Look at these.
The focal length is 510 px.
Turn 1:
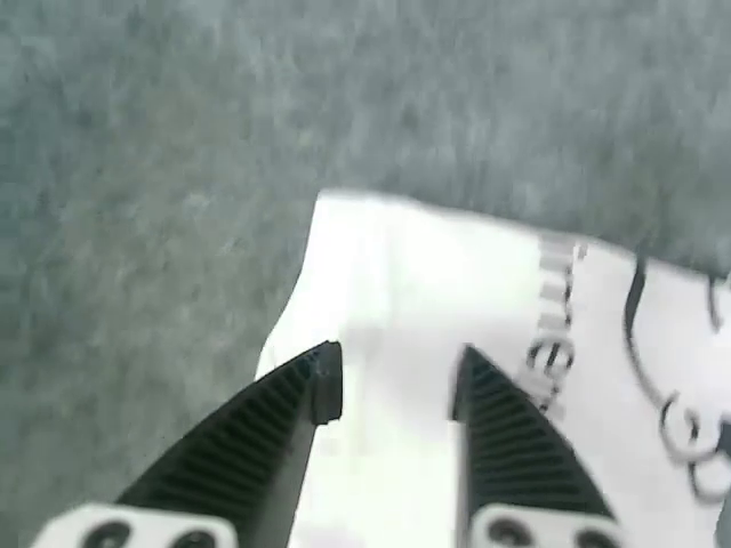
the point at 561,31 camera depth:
0.166 m
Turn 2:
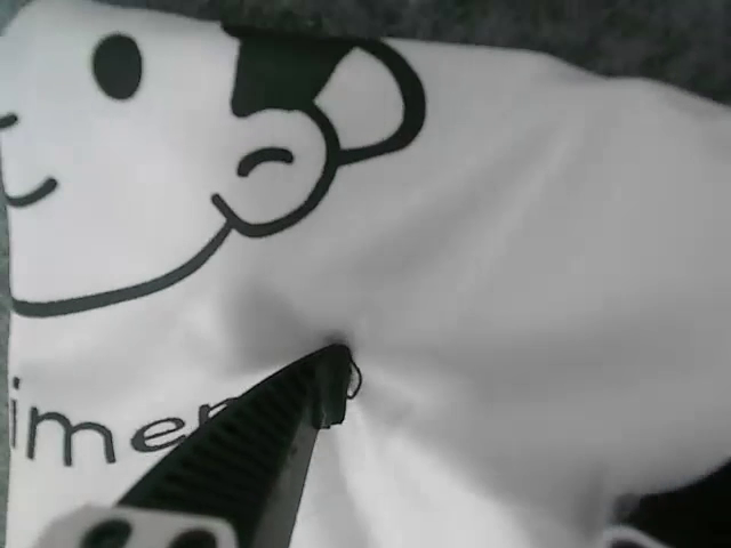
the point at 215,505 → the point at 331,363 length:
0.051 m
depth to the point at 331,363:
0.138 m
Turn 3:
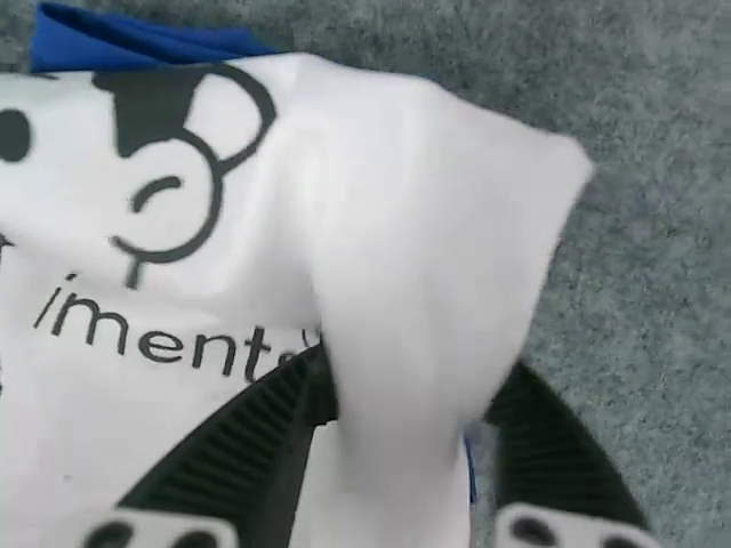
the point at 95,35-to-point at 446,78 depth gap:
0.054 m
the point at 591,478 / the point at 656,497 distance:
0.225 m
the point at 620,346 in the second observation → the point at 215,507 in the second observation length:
0.102 m
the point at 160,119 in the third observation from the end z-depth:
0.159 m
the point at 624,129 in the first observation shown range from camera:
0.172 m
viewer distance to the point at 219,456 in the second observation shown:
0.103 m
